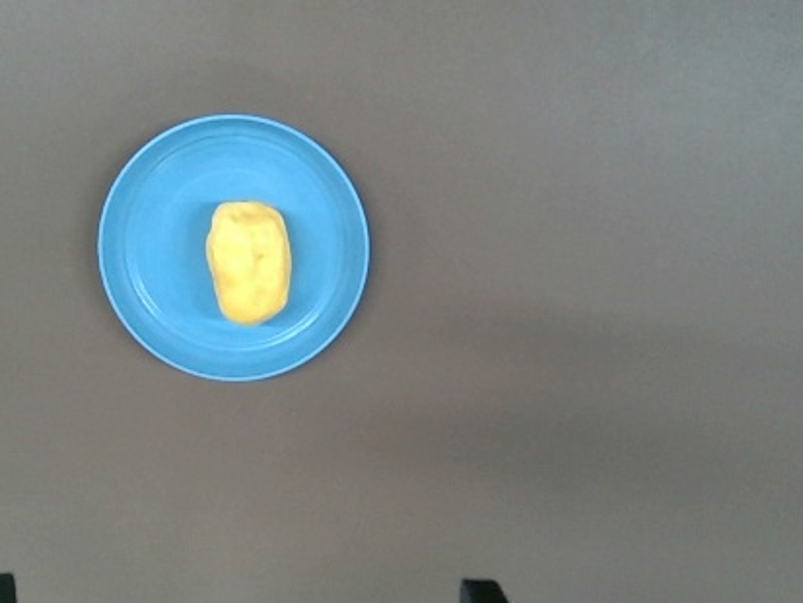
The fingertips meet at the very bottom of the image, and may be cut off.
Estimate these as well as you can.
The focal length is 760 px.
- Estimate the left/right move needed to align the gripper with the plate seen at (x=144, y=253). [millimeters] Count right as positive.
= -99
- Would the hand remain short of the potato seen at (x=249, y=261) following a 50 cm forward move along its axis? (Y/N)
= N.
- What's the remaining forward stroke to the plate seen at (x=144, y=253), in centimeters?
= 41.8
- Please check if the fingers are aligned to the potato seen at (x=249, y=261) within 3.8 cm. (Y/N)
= N.
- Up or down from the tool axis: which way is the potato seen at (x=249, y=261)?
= up
